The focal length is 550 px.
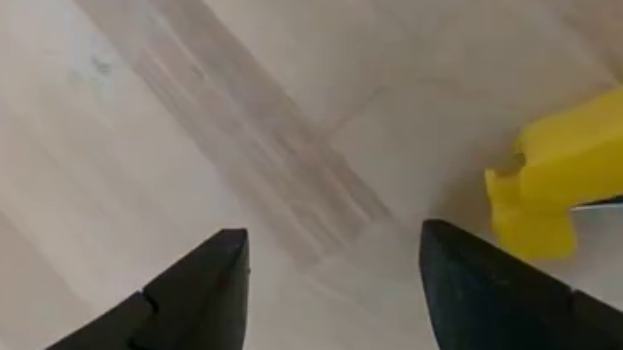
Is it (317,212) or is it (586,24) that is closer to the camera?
(586,24)

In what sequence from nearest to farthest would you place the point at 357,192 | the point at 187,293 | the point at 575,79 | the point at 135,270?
the point at 187,293 → the point at 575,79 → the point at 357,192 → the point at 135,270

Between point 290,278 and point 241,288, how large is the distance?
3.9 centimetres

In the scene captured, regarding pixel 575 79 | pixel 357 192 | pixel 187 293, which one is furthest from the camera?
pixel 357 192

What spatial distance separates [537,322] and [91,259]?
0.394ft

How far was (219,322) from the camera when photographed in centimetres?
7.7

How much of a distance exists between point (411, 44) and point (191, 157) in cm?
5.6

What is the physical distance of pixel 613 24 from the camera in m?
0.088

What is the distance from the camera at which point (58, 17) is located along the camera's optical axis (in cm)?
12.0

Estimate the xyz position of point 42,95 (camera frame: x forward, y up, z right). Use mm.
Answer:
(131, 20, -67)

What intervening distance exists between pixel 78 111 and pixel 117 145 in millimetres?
13

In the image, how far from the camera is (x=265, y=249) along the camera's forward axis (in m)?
0.129

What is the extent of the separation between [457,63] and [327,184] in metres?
0.036

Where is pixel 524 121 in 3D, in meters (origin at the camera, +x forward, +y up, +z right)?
(0.099, 0.009, 0.038)

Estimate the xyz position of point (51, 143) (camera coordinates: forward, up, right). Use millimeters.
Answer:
(137, 8, -67)

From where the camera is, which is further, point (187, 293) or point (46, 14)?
point (46, 14)

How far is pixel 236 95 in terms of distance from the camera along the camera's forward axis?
114 millimetres

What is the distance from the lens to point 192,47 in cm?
11.3

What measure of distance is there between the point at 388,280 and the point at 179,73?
0.064 metres

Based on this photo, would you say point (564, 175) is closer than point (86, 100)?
Yes

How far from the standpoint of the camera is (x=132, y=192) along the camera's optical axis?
0.135 meters

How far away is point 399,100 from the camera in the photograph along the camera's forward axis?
0.104m

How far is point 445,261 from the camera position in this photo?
0.311 feet
